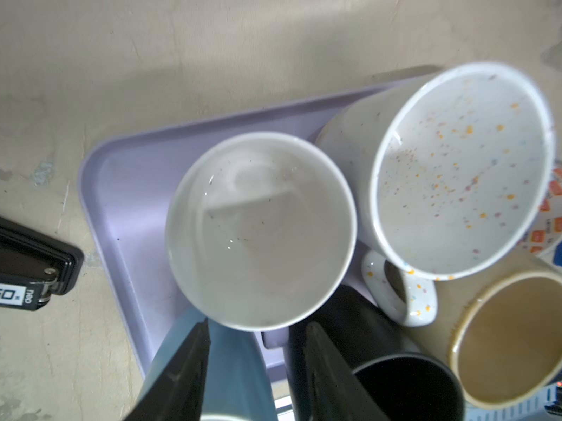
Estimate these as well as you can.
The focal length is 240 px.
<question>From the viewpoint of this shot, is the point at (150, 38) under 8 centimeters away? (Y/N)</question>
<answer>N</answer>
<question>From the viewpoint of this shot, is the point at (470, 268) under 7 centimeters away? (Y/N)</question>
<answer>N</answer>
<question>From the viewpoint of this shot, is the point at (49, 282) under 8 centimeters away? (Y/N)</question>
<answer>N</answer>
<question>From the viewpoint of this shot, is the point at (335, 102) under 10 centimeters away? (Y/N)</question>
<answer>N</answer>
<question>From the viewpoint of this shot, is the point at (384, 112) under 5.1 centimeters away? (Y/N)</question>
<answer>N</answer>
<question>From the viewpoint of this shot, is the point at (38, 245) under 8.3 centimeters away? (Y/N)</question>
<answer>N</answer>
